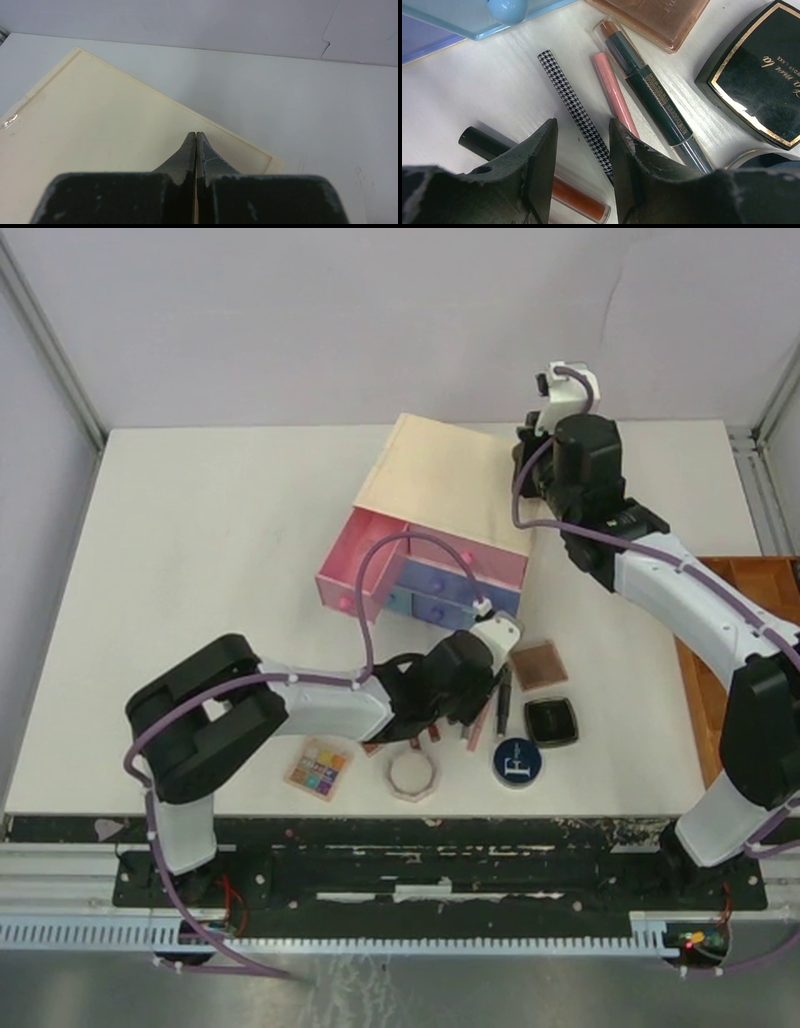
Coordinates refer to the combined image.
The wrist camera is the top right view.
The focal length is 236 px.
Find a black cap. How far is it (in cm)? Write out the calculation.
Pixel: (482, 143)
Endpoints: (478, 154), (488, 135)
Apparent span = √((488 − 478)² + (154 − 135)²) = 21 px
Real span ≈ 1.4 cm
Distance = focal length × real span / apparent span = 236 × 1.4 / 21 = 15.7 cm
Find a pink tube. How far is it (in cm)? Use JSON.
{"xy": [612, 90], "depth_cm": 14.5}
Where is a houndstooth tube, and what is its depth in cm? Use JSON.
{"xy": [572, 101], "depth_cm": 15.0}
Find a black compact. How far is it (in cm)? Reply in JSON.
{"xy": [765, 71], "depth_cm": 12.9}
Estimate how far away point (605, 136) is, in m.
0.152
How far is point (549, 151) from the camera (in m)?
0.109
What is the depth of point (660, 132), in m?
0.146
